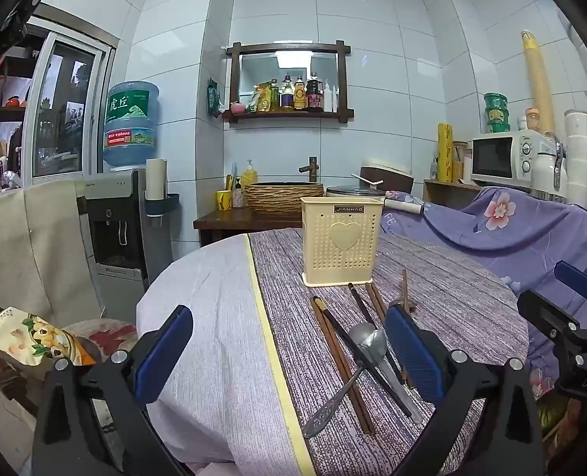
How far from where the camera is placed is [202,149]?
1049 mm

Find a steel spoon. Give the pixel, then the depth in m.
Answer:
(365, 339), 0.271 m

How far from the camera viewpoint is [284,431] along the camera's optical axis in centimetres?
15.3

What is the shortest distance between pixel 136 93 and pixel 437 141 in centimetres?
173.2

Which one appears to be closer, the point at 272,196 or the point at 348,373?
the point at 348,373

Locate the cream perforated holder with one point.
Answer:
[339, 242]

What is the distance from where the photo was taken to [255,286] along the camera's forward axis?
0.426 m

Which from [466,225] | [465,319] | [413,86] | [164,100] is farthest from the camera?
[413,86]

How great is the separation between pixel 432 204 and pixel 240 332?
101.5 centimetres

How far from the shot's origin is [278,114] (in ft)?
4.037

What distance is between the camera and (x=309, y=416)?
17.0 centimetres

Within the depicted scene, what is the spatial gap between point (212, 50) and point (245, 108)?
421 mm

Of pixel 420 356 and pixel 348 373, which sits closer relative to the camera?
pixel 420 356

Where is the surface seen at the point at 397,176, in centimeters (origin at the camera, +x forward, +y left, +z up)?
(113.9, -54.4, 32.0)

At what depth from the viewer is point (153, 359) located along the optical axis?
65 mm

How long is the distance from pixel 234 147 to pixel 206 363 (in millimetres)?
1349

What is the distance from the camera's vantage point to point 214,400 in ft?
0.592

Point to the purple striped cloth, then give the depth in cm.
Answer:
(442, 296), 36.6 cm

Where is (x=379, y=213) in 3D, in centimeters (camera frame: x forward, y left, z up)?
(39.9, -15.0, 4.2)

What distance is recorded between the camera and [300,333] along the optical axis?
11.70 inches
